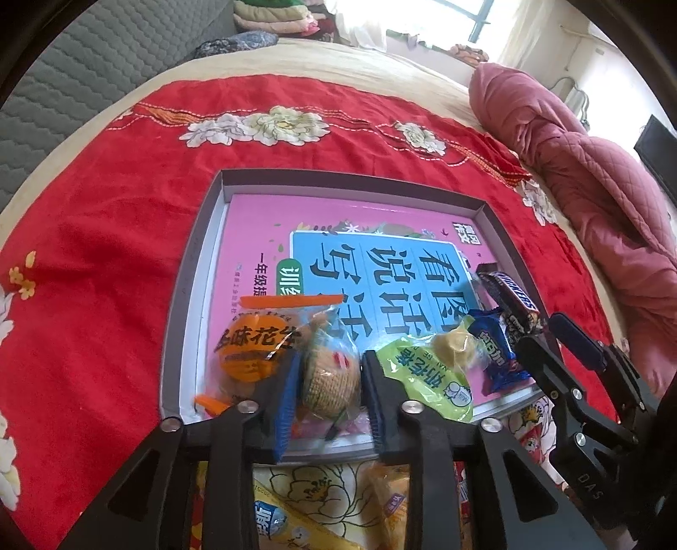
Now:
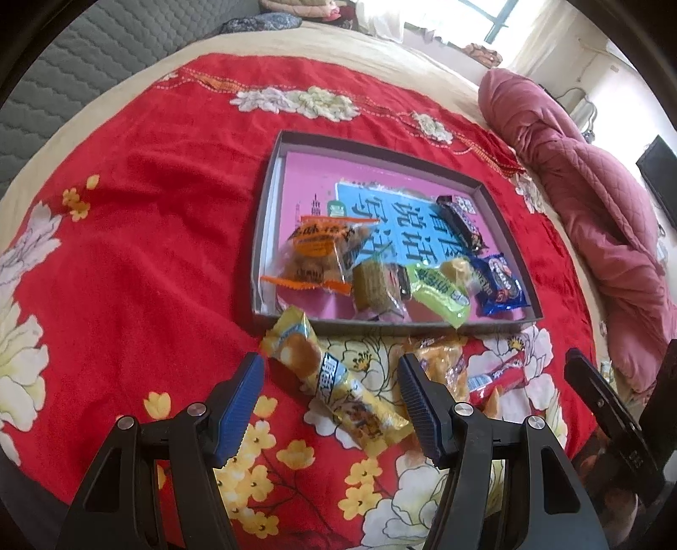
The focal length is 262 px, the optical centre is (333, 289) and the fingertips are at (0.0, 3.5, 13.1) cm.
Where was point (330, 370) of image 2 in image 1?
[262, 522]
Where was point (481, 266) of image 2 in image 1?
[490, 326]
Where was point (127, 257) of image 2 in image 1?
[61, 356]
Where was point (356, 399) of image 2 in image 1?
[301, 546]
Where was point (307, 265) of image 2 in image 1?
[241, 391]
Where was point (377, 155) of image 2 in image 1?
[349, 185]
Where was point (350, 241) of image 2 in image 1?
[297, 345]
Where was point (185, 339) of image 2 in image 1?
[106, 473]
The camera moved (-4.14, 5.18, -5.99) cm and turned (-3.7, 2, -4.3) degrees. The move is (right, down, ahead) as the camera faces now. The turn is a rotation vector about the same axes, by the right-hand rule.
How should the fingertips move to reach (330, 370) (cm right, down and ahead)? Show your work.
In image 1: (262, 522)
Lens distortion: too large to triangulate
Estimated depth ≈ 14.7 cm
Right of the camera ≈ -0.2 cm
Down from the camera ≈ 4.7 cm
From the fingertips = (right, down, depth) − fingertips = (-0.2, 4.7, 14.7) − (0.0, 3.5, 13.1) = (-0.2, 1.2, 1.6) cm
Would the fingertips close on that exact spot? maybe
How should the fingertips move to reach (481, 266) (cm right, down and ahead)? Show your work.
In image 1: (490, 326)
Lens distortion: too large to triangulate
Estimated depth ≈ 24.6 cm
Right of the camera ≈ 15.8 cm
Down from the camera ≈ -2.5 cm
From the fingertips = (right, down, depth) − fingertips = (15.8, -2.5, 24.6) − (0.0, 3.5, 13.1) = (15.8, -6.0, 11.5) cm
Would the fingertips close on that exact spot? no
